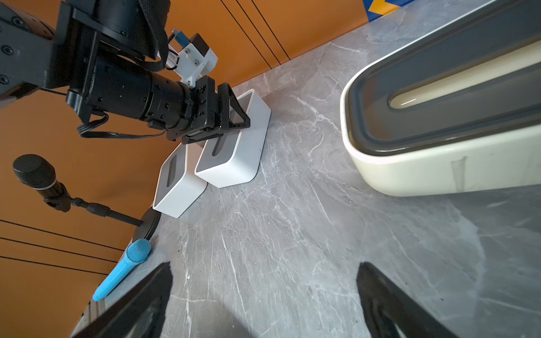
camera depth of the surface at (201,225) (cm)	38.8
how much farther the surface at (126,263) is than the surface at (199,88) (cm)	19.1
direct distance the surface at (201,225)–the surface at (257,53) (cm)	47.0
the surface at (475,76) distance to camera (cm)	13.8
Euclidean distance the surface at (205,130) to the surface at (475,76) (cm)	27.0
